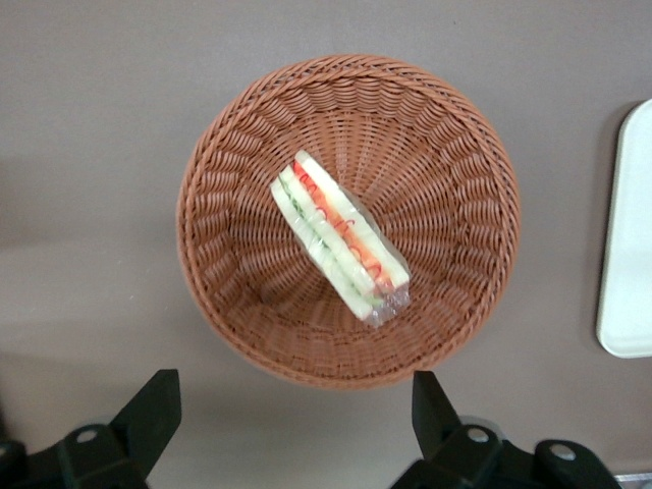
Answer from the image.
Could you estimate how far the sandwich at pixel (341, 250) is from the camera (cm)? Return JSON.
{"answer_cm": 28.6}
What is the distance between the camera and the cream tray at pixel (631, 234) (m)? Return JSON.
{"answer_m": 0.394}
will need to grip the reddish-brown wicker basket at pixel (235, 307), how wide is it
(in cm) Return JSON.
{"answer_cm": 28.7}
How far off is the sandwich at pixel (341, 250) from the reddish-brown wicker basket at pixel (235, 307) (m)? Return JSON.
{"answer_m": 0.141}
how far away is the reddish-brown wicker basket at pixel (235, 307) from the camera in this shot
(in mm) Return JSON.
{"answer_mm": 373}
